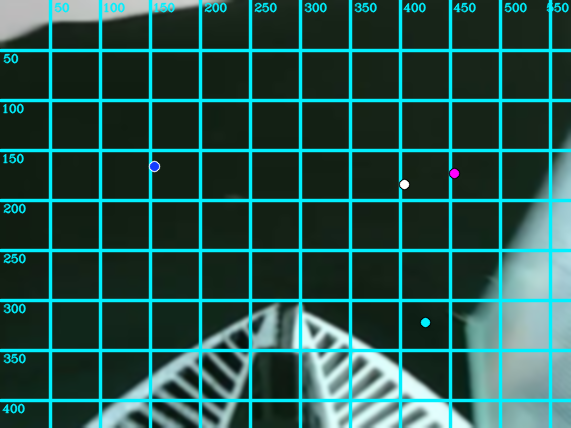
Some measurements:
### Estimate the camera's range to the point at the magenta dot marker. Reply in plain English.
The distance from the camera to the point at the magenta dot marker is 15.0 inches.

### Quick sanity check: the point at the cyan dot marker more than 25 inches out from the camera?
No.

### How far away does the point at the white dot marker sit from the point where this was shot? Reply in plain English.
The camera is separated from the point at the white dot marker by 14.9 inches.

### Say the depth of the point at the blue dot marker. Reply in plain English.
In this image, the depth of the point at the blue dot marker is roughly 15.6 inches.

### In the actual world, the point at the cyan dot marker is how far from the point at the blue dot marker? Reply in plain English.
The distance from the point at the cyan dot marker to the point at the blue dot marker is 6.8 inches.

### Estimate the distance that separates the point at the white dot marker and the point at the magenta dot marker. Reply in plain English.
Going straight from the point at the white dot marker to the point at the magenta dot marker covers 1.2 inches.

